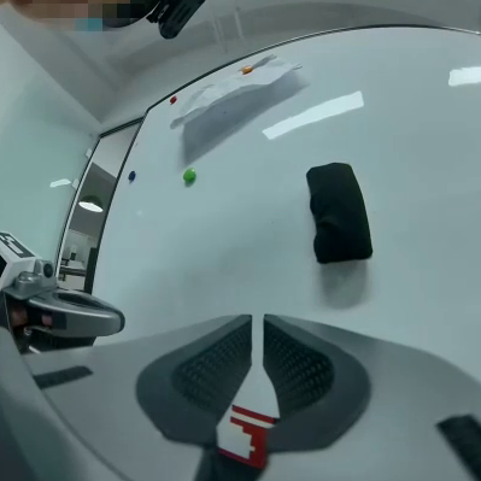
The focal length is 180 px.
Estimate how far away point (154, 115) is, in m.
0.557
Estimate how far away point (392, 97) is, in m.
0.217
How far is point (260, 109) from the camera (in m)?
0.329
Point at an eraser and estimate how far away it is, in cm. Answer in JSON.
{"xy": [339, 213], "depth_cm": 17.3}
